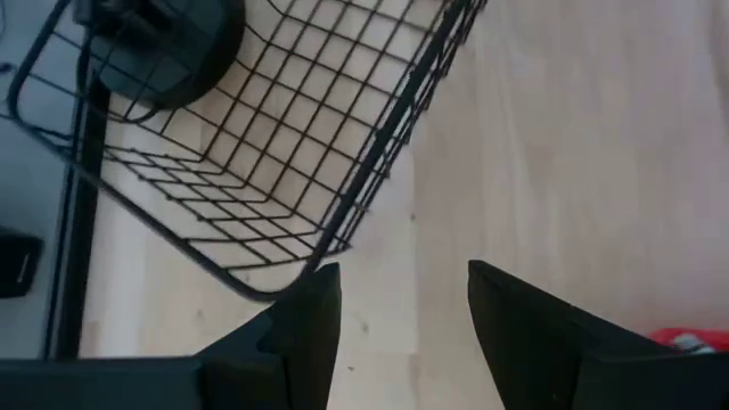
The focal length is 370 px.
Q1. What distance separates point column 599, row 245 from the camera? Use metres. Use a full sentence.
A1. Looking through the camera, point column 599, row 245 is about 0.221 metres away.

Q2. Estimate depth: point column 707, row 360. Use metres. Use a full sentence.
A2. Measured from the camera, point column 707, row 360 is 0.038 metres away.

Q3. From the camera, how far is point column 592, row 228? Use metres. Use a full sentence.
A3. Measured from the camera, point column 592, row 228 is 0.224 metres away.

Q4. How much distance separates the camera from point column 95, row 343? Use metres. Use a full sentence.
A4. By my estimate, point column 95, row 343 is 0.312 metres from the camera.

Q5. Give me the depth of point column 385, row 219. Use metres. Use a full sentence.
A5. The range from the camera to point column 385, row 219 is 0.261 metres.

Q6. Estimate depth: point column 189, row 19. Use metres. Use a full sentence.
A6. The image puts point column 189, row 19 at a depth of 0.314 metres.

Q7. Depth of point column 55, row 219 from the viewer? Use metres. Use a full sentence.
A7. Point column 55, row 219 is at a depth of 0.333 metres.

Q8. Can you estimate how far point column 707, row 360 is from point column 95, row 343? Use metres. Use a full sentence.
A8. distance from point column 95, row 343 to point column 707, row 360 is roughly 0.396 metres

